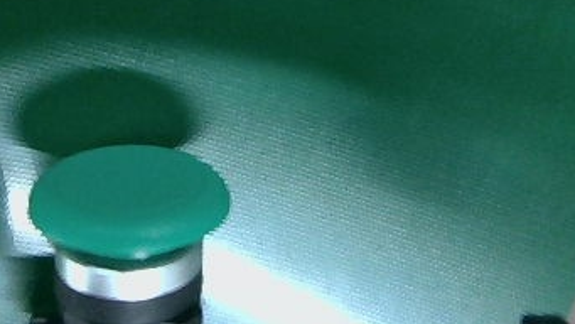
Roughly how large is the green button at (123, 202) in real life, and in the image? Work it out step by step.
Physical span ~ 3.8 cm
Edge pixels: (32, 202), (228, 202)
Span in pixels = 228 - 32 = 196 px
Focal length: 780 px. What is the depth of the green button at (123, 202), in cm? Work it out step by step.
Distance from the camera = focal length * physical span / span in pixels = 780 * 3.8 / 196 = 15.1 cm
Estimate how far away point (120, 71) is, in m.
0.164
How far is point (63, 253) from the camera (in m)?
0.155
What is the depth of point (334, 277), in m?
0.177
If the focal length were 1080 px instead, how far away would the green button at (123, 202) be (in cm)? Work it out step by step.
Distance from the camera = focal length * physical span / span in pixels = 1080 * 3.8 / 196 = 20.9 cm
